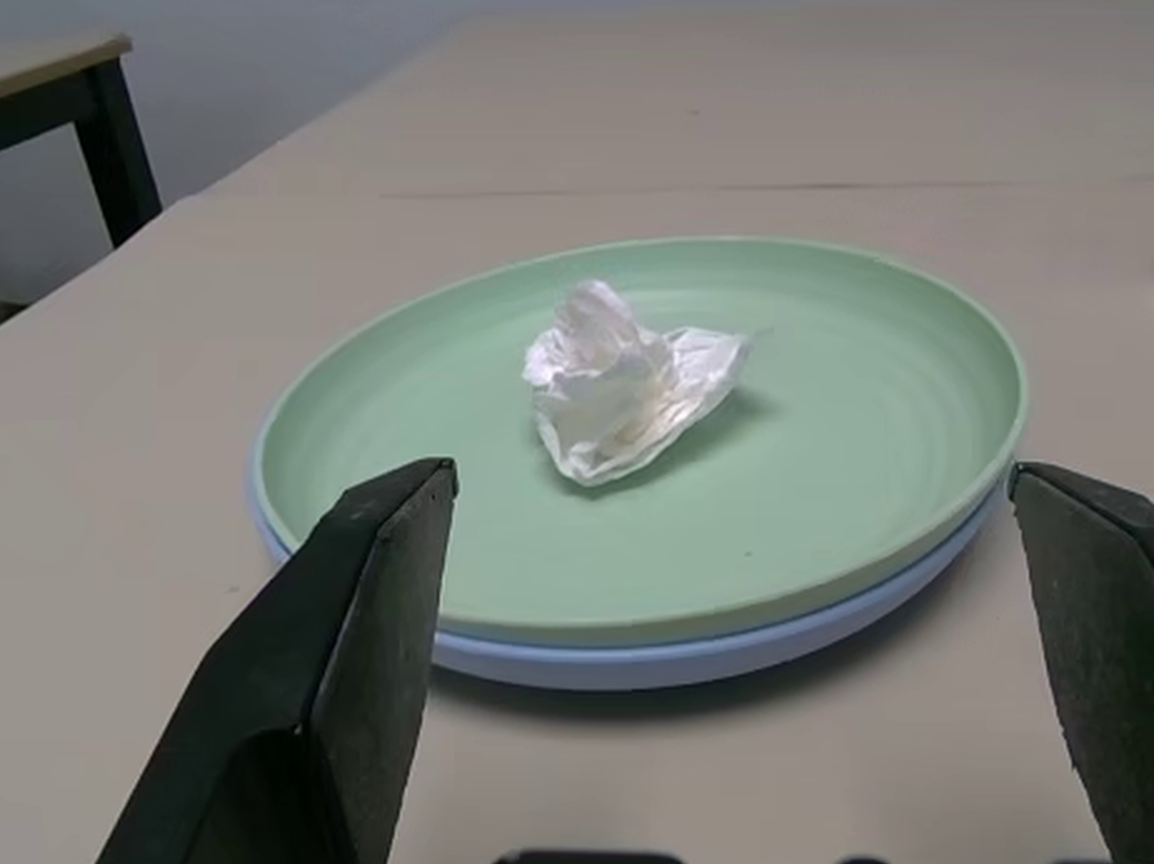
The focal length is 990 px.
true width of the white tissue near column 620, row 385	4.5 centimeters
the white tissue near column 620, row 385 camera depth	24.4 centimeters
